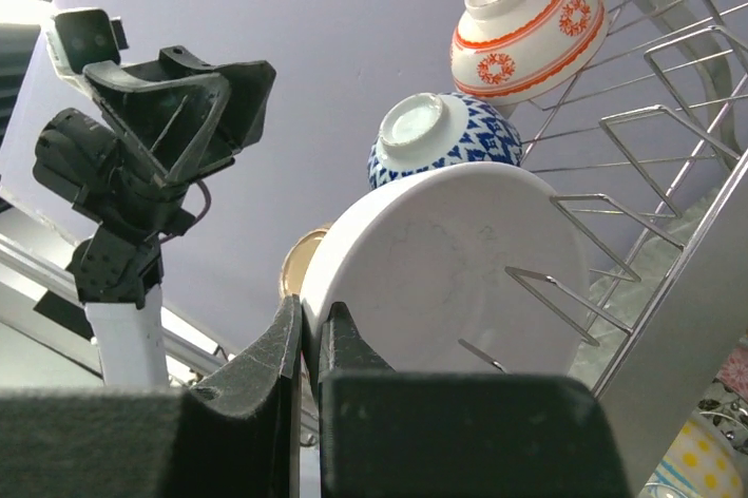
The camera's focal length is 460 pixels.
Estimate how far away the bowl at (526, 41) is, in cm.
31.2
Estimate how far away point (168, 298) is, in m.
0.86
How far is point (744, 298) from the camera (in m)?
0.13
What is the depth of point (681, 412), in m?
0.13
